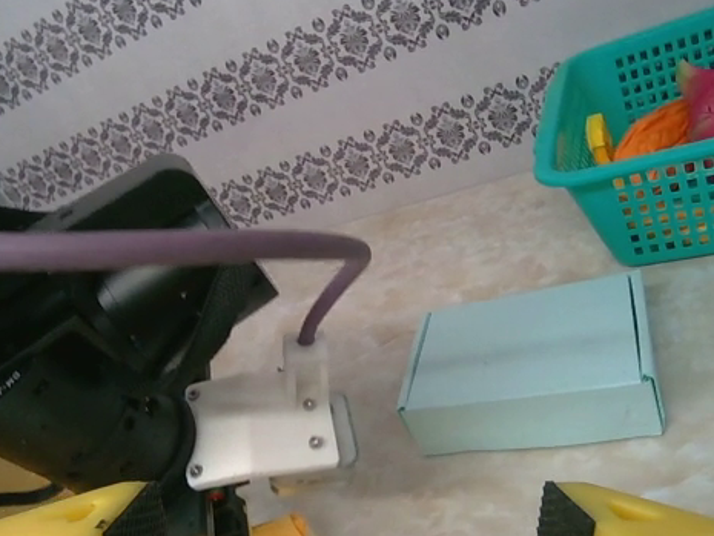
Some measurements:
| the spot at pixel (218, 387) vs the spot at pixel (57, 63) closest | the spot at pixel (218, 387) |
| distance from camera to the spot at pixel (541, 206) | 23.7 in |
| the spot at pixel (375, 407) range from camera | 18.2 in |
| distance from camera to the spot at pixel (108, 426) | 8.9 in |
